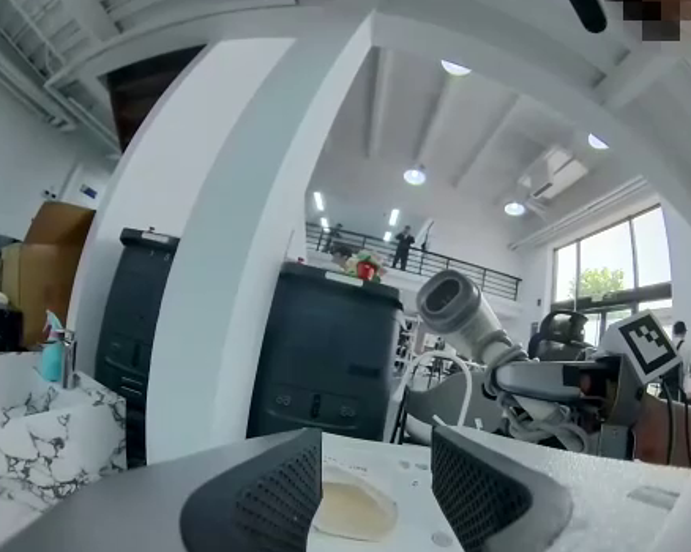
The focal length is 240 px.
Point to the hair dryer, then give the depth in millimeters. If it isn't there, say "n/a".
<461, 314>, 222mm
